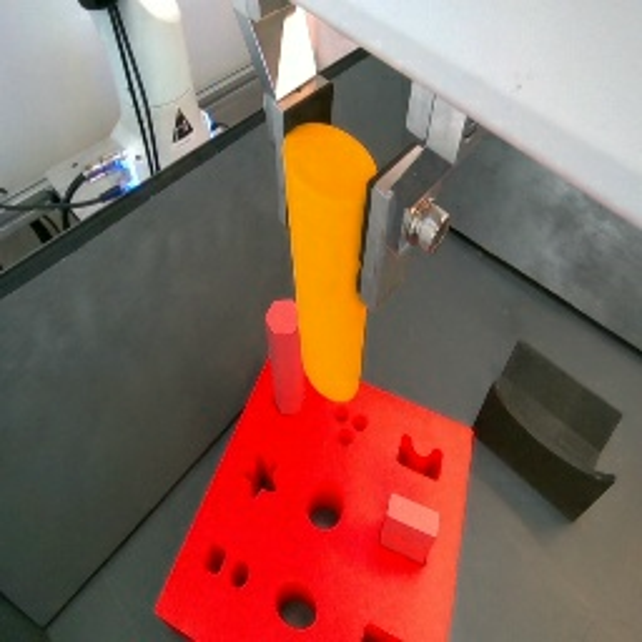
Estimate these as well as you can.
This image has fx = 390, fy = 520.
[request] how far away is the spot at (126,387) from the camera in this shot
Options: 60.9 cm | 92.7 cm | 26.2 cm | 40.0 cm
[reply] 40.0 cm
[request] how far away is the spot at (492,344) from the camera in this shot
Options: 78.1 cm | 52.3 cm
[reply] 52.3 cm
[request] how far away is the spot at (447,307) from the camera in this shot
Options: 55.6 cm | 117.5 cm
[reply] 55.6 cm
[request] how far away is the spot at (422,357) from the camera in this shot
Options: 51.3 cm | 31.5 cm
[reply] 51.3 cm
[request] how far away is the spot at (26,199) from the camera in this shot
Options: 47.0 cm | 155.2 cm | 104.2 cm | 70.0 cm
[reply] 70.0 cm
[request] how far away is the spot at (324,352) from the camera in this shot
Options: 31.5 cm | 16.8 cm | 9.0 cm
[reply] 16.8 cm
